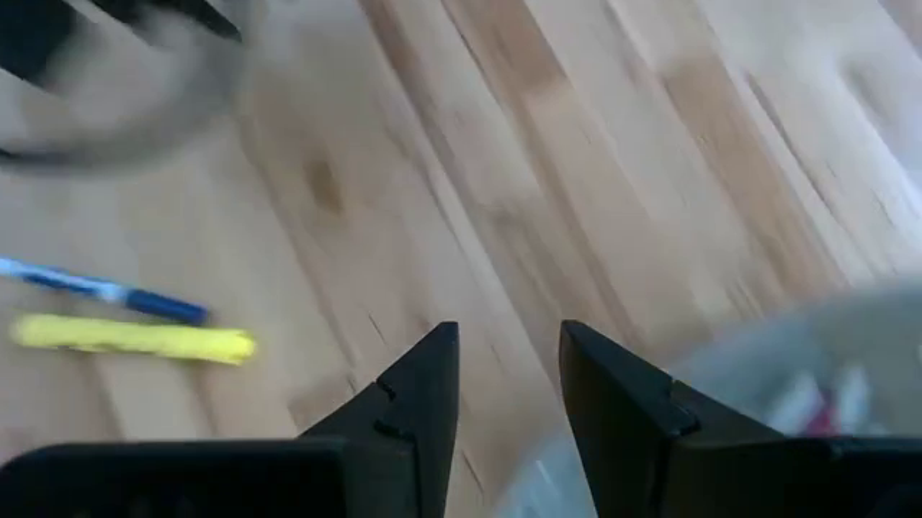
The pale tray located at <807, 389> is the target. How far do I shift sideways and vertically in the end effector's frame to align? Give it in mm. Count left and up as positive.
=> -158, -85
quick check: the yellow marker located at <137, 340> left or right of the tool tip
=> left
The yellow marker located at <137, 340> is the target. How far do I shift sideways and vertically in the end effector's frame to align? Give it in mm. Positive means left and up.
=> 192, -73
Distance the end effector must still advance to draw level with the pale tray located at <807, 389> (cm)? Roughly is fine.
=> 10
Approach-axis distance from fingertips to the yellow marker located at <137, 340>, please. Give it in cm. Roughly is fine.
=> 12
